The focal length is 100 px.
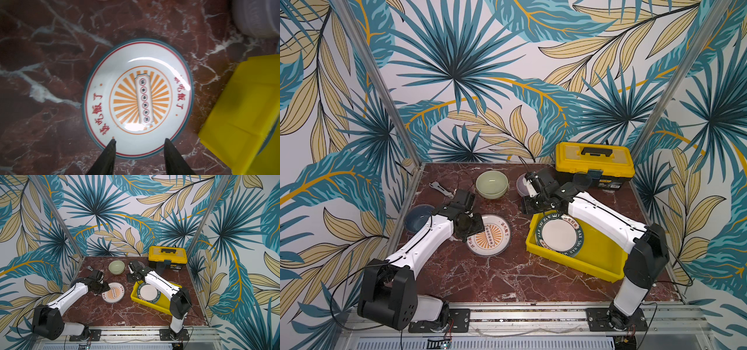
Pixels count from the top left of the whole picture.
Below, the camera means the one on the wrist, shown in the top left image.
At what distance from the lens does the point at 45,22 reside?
13.0 centimetres

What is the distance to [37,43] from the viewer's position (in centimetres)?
13.2

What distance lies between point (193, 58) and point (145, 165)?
0.246 metres

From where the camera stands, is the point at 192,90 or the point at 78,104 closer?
the point at 78,104

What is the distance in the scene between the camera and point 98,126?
16.0 cm

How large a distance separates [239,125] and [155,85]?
181mm

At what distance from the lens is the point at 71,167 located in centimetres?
17.3

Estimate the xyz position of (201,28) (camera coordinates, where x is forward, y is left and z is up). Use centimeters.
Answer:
(20.5, -12.7, 11.5)

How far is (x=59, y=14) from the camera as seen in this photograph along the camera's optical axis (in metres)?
0.133

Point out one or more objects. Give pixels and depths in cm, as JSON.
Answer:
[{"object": "red marble counter", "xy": [45, 45], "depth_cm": 13.4}, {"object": "shallow yellow plastic bin", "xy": [242, 113], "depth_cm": 19.7}]

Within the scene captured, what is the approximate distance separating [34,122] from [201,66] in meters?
0.320

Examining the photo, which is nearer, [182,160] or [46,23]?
[182,160]

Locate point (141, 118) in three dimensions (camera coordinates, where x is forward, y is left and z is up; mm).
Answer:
(192, -2, -57)

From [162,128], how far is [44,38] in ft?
0.787

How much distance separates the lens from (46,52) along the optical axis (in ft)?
0.446

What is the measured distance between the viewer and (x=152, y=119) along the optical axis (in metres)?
0.200

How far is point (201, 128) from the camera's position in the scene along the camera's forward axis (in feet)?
0.837

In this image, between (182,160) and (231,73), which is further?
(231,73)
